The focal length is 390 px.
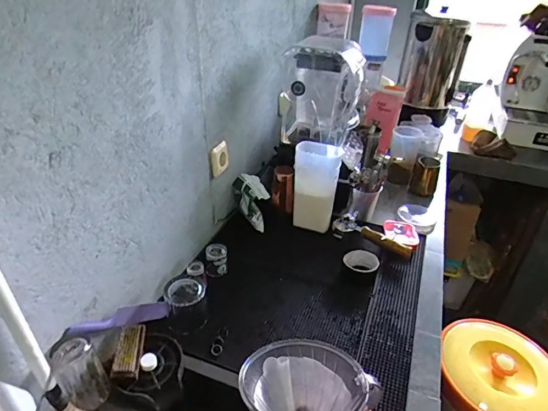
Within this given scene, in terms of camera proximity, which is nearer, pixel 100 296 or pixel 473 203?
pixel 100 296

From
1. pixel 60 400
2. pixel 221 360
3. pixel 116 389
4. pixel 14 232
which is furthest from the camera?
pixel 221 360

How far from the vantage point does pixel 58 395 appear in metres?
0.588

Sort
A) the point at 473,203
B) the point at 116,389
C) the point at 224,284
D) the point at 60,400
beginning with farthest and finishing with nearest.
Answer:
the point at 473,203 > the point at 224,284 > the point at 116,389 > the point at 60,400

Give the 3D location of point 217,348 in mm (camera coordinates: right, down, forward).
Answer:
(-112, 281, 760)

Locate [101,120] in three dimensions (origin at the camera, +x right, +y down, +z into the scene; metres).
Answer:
(-0.263, -0.130, 0.591)

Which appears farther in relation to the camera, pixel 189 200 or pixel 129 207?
pixel 189 200

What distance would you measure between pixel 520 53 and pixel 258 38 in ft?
3.777

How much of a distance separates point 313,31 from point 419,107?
0.587m

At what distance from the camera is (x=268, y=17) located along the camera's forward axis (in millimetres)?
1096

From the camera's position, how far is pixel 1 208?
1.553 ft

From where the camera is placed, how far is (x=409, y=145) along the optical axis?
1322mm

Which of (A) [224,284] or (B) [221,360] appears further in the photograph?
(A) [224,284]

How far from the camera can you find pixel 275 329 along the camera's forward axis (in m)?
0.809

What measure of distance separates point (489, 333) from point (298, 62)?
0.867 metres

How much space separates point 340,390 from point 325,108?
33.09 inches

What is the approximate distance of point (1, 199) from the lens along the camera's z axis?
47.1 cm

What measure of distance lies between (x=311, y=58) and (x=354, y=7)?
1.027 metres

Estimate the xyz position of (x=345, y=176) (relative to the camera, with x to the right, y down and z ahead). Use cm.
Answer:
(20.3, -8.3, 109.5)

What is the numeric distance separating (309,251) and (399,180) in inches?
22.01

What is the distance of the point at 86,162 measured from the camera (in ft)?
1.918

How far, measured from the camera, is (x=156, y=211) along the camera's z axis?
79.2 centimetres

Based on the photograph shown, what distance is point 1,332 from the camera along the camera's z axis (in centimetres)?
51.2
